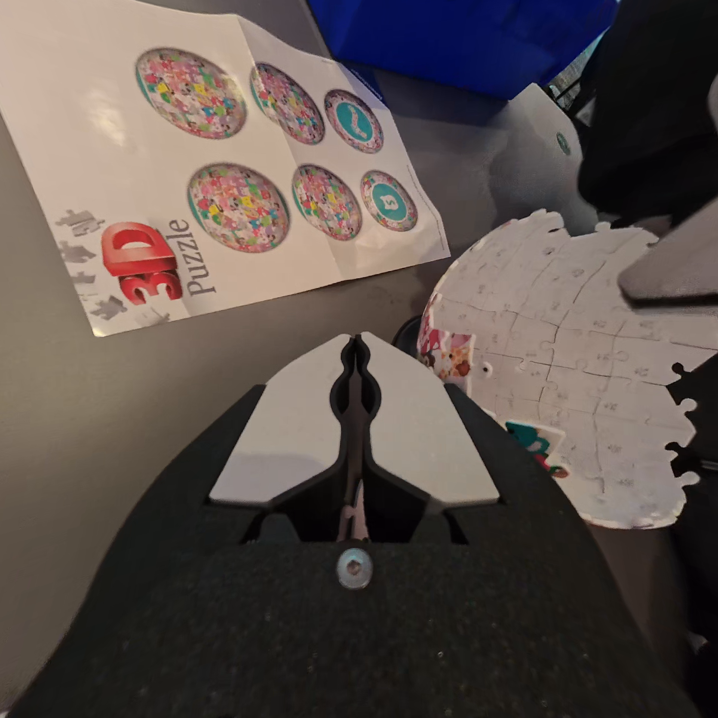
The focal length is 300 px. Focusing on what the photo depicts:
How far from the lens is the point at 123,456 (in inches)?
4.00

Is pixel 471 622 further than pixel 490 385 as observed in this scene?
No

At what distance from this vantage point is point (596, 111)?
0.689 feet

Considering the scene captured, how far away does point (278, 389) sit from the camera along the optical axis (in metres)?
0.093

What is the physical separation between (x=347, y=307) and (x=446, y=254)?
0.340 ft

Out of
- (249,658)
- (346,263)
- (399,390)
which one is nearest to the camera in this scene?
(249,658)

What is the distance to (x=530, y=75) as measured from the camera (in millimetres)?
309

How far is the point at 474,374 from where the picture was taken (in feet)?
0.552

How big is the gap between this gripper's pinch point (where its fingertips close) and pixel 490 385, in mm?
85

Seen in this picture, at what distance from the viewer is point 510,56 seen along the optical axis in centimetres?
26.8

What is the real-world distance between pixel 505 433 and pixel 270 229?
0.137m

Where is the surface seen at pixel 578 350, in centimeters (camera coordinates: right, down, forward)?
(11.9, -0.5, 16.3)

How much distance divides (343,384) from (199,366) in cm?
6.2

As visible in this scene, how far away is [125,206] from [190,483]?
115mm

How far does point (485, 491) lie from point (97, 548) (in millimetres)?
116

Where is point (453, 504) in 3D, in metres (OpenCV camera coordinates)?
(0.020, 0.030, 0.062)

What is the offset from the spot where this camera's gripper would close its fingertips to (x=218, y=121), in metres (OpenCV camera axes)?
(-0.067, -0.106, 0.004)

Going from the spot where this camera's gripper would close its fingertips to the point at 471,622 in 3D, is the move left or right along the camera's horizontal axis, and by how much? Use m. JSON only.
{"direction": "right", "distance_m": 0.017}

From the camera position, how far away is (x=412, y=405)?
87 mm

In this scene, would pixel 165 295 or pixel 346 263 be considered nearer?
pixel 165 295

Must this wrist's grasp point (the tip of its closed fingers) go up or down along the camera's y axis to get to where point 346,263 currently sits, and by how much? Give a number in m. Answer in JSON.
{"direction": "up", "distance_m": 0.044}

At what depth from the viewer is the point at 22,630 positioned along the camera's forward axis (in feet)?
0.269

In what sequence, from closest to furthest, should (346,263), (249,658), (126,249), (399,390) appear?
1. (249,658)
2. (399,390)
3. (126,249)
4. (346,263)

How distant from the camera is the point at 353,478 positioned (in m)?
0.144

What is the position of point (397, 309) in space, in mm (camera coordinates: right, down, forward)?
(24, -31, 184)

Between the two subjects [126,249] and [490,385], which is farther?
[490,385]

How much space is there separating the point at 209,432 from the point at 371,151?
8.17 inches
